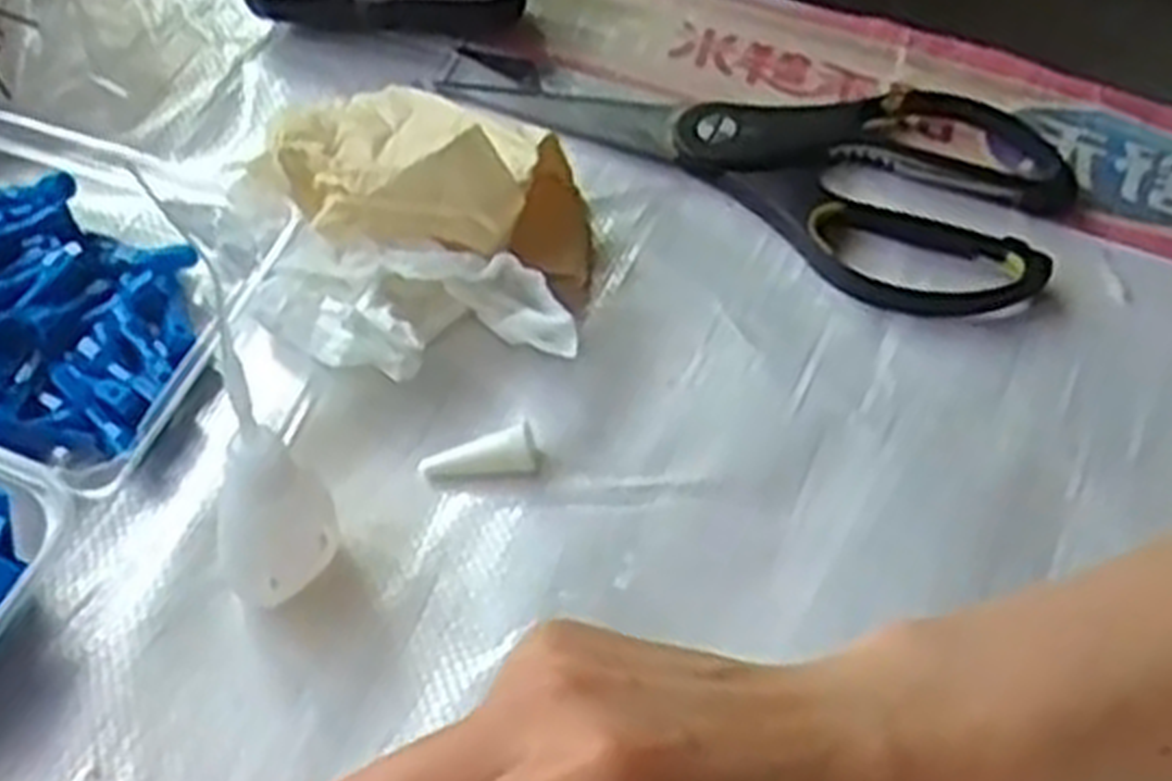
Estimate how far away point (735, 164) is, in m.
0.490
